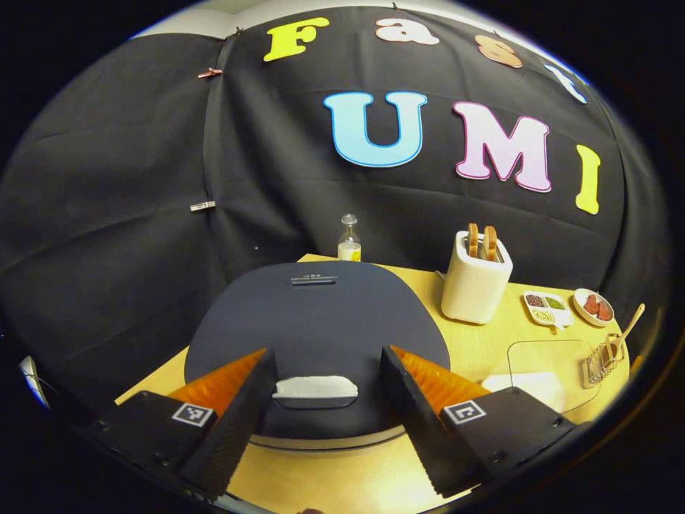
Operator: Which would the camera see as farther away: pixel (362, 365) or pixel (163, 391)?
Robot: pixel (163, 391)
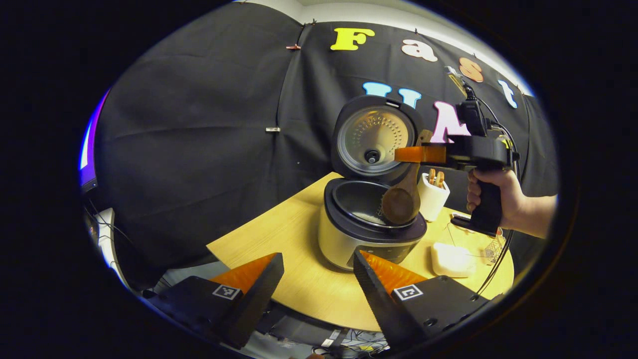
Operator: Which would the camera see as farther away: pixel (365, 181) or pixel (324, 140)?
Robot: pixel (324, 140)
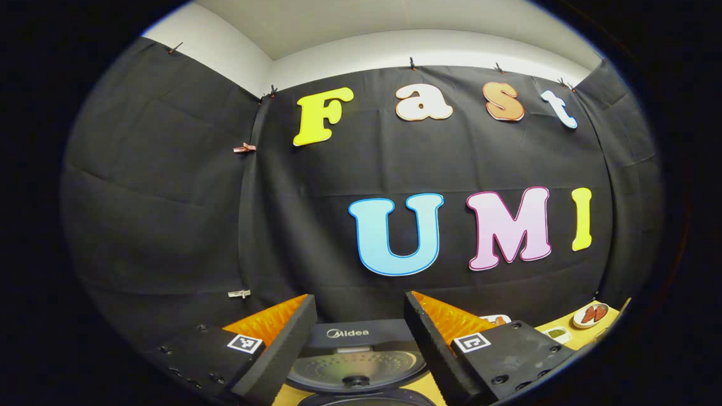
Operator: Which would the camera see as farther away: pixel (370, 72) or pixel (511, 272)?
Robot: pixel (370, 72)
